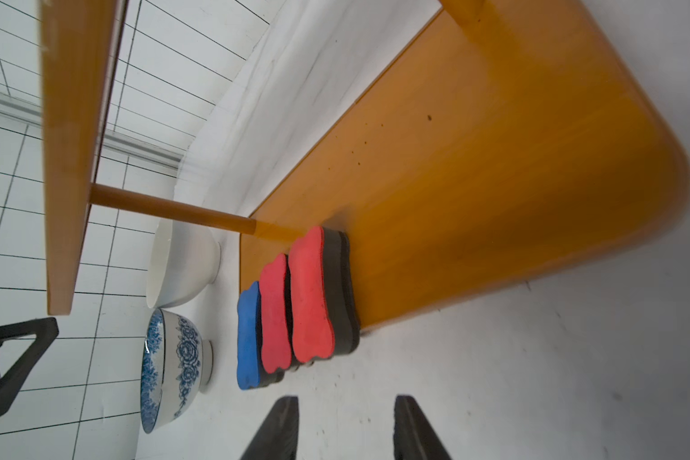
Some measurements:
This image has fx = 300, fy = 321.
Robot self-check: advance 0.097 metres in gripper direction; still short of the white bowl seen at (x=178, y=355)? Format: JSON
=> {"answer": true}
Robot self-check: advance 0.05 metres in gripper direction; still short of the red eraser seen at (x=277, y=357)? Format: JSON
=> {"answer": true}
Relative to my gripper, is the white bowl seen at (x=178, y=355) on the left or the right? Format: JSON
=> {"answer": "left"}
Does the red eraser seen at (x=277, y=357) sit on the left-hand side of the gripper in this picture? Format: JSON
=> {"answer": true}
